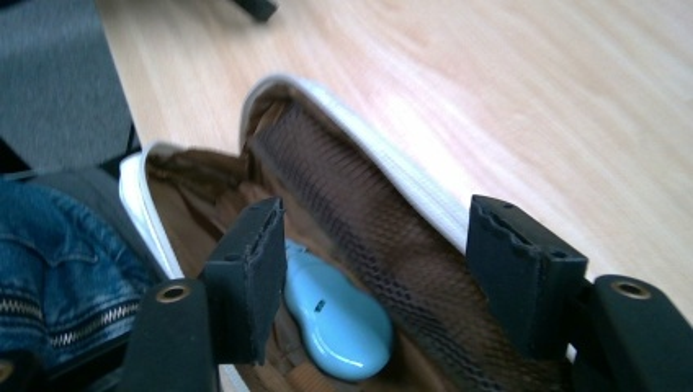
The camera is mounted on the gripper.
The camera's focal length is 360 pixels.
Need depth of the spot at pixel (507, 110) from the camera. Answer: ~0.289m.
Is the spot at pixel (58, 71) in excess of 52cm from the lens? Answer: Yes.
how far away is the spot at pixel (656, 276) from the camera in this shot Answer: ~0.233m.
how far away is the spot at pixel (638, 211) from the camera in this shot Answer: ~0.253m.
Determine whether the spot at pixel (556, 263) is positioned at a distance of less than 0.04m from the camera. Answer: No.
